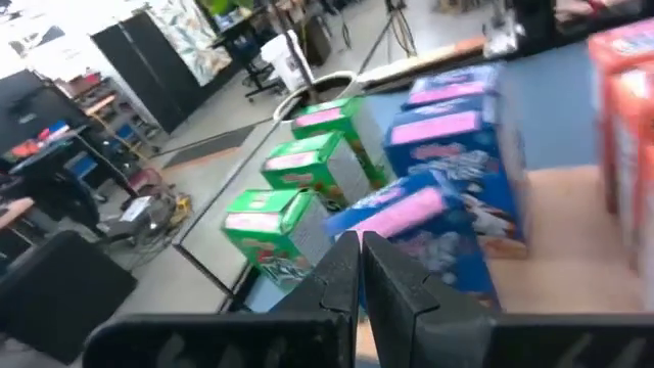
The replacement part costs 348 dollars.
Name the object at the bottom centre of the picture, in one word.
Gripper
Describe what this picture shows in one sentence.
A black gripper reaches toward a tilted blue box among rows of colourful boxes on a table, with a cluttered workspace behind.
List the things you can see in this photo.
Green boxes, blue boxes, red-orange boxes, a black gripper, a white bucket, an office chair and cables are in view.
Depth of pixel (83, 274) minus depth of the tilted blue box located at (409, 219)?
1.90 metres
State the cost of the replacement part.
348 dollars
